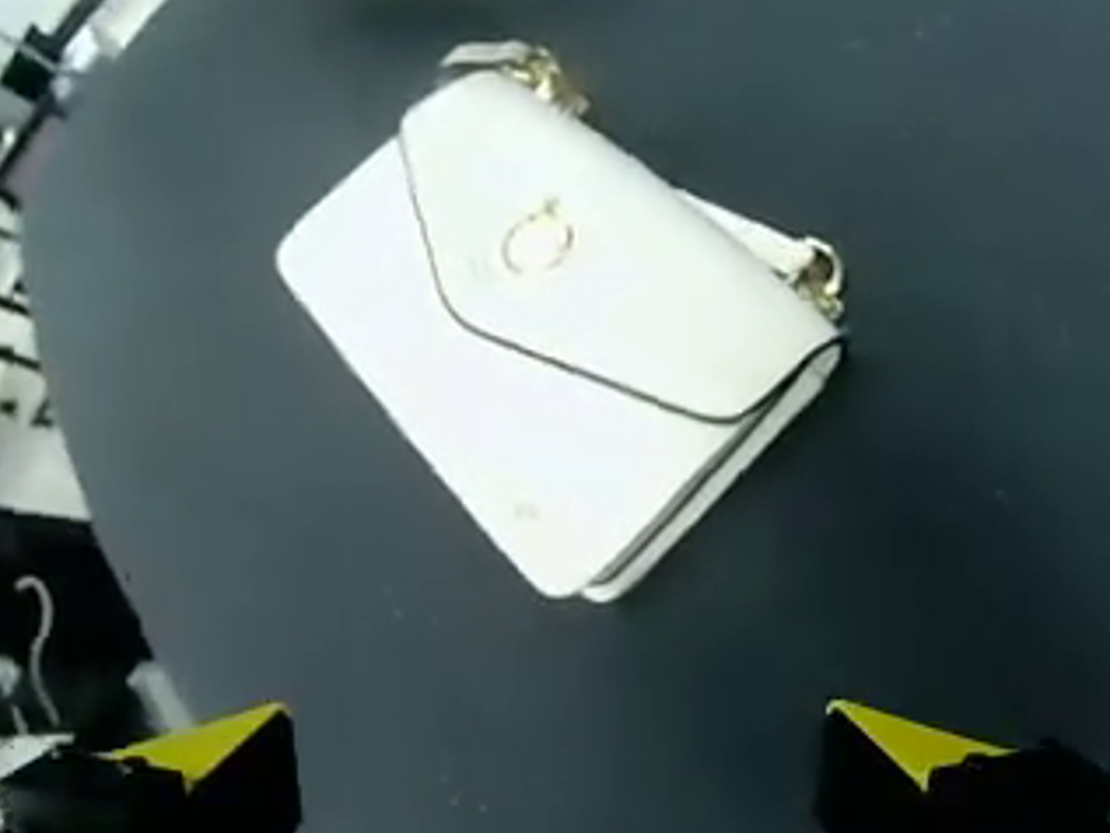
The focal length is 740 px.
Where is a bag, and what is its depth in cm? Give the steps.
Position in the image: (569, 348)
Endpoints: (419, 452), (676, 189)
Span in the image = √((676 − 419)² + (452 − 189)²) = 368 px
Real span ≈ 13.4 cm
Depth = focal length × real span ÷ span in the image = 740 × 13.4 ÷ 368 = 26.9 cm
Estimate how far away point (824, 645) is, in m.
0.25
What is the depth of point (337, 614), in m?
0.33
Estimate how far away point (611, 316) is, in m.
0.25
